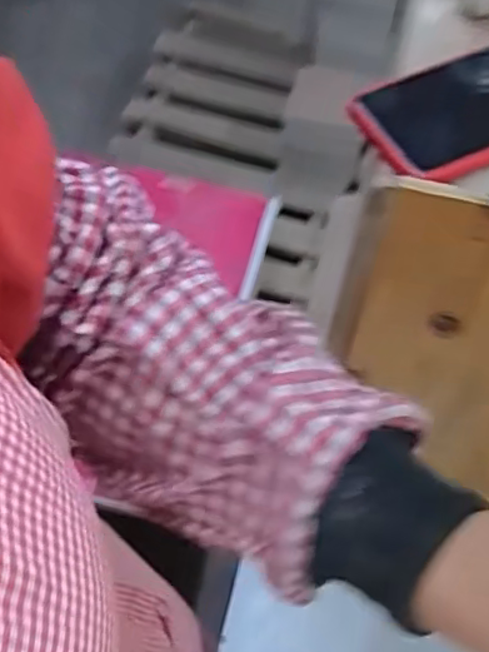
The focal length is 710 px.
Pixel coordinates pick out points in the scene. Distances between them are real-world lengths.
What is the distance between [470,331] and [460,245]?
7.3cm

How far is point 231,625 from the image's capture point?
586 mm

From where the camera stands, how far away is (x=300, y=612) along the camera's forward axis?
1.891ft

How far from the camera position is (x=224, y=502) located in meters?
0.262

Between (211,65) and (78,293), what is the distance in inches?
75.75

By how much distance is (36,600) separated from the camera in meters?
0.166

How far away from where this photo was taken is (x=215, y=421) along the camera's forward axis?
0.262m

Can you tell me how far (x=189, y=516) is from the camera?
0.275 metres

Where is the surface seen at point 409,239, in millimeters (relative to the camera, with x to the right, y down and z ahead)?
(95, -47, 427)

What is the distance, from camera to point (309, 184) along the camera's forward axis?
1.666 meters

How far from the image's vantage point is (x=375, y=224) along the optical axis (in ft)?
1.418

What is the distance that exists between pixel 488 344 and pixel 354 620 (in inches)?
10.05

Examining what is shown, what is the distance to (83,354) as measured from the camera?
0.895 ft

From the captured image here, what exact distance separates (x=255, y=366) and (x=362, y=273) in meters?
0.215

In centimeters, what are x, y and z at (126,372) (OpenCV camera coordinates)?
(-4.7, 2.0, 27.9)

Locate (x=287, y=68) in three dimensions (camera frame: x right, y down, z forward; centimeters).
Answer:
(10.4, -64.1, 193.5)
